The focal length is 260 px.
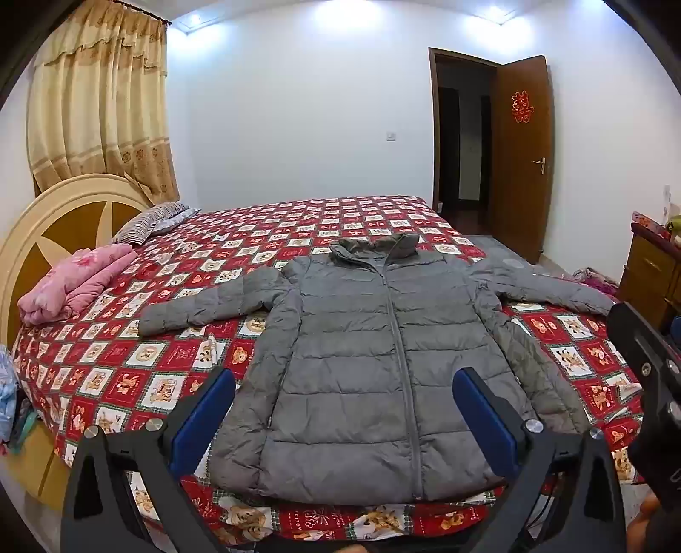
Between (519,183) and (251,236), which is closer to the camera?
(251,236)

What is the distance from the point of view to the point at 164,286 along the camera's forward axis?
2.395 ft

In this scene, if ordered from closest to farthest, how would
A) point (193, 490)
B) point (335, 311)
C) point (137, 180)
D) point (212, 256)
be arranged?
point (193, 490)
point (335, 311)
point (212, 256)
point (137, 180)

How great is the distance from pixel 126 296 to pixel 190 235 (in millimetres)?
608

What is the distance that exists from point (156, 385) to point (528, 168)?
9.605ft

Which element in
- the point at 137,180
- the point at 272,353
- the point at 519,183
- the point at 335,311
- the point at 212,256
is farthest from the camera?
the point at 519,183

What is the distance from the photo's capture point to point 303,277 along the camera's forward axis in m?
0.655

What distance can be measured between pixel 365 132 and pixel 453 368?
2482 millimetres

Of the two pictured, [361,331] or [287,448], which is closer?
[287,448]

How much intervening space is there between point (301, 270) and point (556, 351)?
623 millimetres

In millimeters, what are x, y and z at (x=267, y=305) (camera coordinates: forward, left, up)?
(550, 160, -26)

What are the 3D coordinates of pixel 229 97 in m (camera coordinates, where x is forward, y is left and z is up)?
(1.948, 1.138, 1.981)

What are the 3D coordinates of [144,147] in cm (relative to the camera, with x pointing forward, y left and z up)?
(140.0, 156.2, 114.7)

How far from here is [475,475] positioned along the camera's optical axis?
0.768 ft

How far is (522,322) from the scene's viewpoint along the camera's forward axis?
456mm

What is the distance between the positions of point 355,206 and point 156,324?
1.176m

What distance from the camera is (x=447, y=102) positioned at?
271.2cm

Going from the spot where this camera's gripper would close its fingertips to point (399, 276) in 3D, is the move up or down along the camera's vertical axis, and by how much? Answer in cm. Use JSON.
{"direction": "up", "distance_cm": 7.5}

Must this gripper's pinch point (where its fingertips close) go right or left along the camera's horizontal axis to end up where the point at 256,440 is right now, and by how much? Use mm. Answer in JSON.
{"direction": "left", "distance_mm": 113}

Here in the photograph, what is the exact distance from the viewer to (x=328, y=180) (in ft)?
8.025

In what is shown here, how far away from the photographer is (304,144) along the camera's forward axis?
2.263m

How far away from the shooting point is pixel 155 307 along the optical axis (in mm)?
557

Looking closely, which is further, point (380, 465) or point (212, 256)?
point (212, 256)

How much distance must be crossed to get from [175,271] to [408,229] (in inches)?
36.16

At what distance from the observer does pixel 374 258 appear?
2.505 feet

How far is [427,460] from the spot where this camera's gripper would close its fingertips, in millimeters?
248

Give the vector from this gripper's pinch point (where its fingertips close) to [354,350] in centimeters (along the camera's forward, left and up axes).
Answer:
(30.8, -2.2, -6.2)
